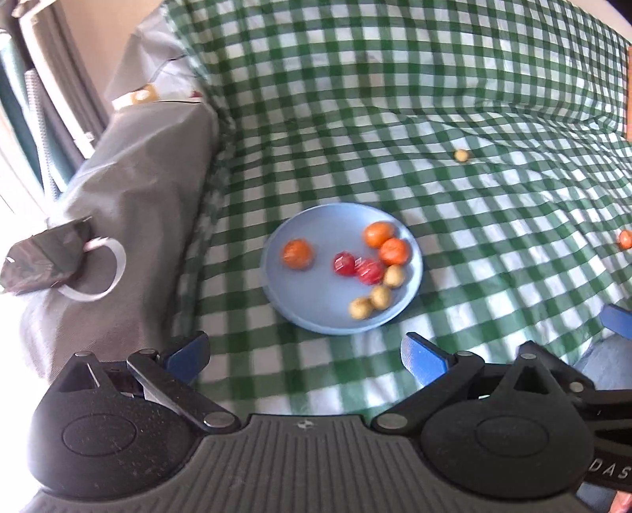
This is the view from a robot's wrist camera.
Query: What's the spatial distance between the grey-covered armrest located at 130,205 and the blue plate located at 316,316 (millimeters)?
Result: 259 millimetres
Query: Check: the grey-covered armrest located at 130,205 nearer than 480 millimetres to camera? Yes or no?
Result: Yes
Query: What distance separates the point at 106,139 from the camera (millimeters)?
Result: 363 millimetres
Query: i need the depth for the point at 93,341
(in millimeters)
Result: 207 millimetres
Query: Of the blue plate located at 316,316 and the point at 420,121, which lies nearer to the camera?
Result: The blue plate located at 316,316
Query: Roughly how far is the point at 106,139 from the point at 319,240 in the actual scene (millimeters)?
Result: 384 millimetres
